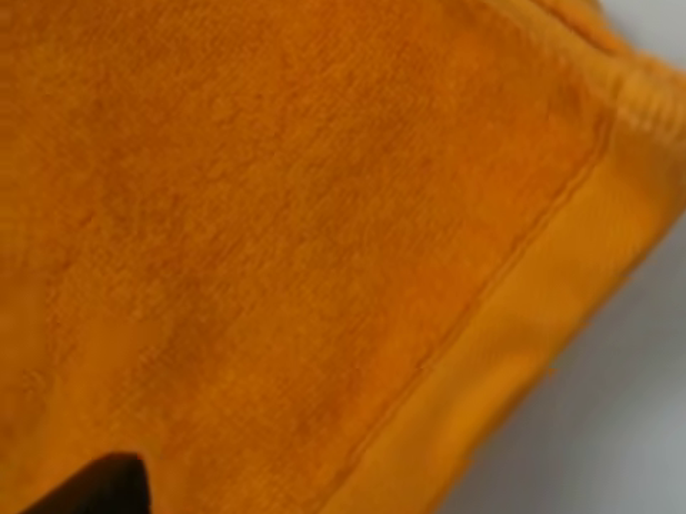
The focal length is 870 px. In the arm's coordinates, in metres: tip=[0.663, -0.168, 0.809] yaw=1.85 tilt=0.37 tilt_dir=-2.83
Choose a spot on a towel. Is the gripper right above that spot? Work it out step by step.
Towel: at (337, 162)
Going straight down, the gripper lands at: (467, 399)
Offset right in the picture ≈ -0.027 m
Offset up in the picture ≈ 0.047 m
Picture right, in the arm's axes = (cos(yaw), sin(yaw)) = (cos(1.85), sin(1.85)) = (-0.276, 0.961)
Picture up, in the arm's axes = (-sin(yaw), cos(yaw)) = (-0.961, -0.276)
Move = offset right * picture right + offset up * picture up = -0.027 * (-0.276, 0.961) + 0.047 * (-0.961, -0.276) = (-0.038, -0.039) m
Goal = tip + move = (0.663, -0.168) + (-0.038, -0.039) = (0.625, -0.207) m
Length of the move = sqrt((-0.038)^2 + (-0.039)^2) = 0.054 m
Lined up (within 0.02 m)? 0.054 >= 0.02, so no
